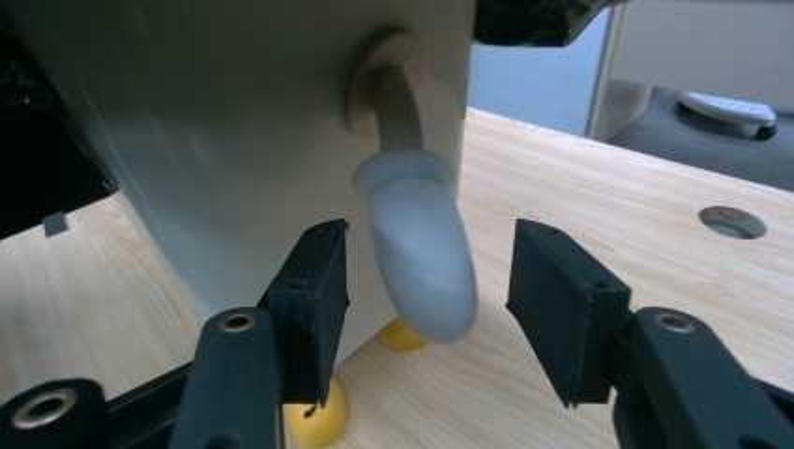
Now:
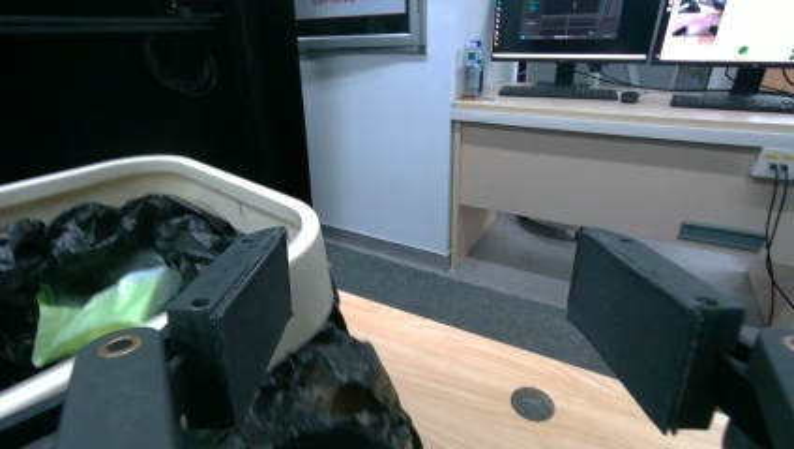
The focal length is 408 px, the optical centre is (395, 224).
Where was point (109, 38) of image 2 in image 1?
out of view
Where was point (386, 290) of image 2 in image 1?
hidden
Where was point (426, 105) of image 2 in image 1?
out of view
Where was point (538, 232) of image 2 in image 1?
[702, 128]
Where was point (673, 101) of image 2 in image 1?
out of view
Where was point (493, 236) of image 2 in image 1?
[640, 128]
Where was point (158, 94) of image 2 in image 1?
out of view
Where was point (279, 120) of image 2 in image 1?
out of view
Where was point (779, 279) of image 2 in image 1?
out of view
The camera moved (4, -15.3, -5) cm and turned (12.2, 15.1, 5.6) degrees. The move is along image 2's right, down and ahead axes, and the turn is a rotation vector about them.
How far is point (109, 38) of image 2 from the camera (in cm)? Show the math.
Same point in image 1: out of view, so can't triangulate
Estimated depth: about 123.8 cm
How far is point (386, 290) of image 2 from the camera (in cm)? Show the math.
Same point in image 1: hidden, so can't triangulate
Estimated depth: about 169.0 cm
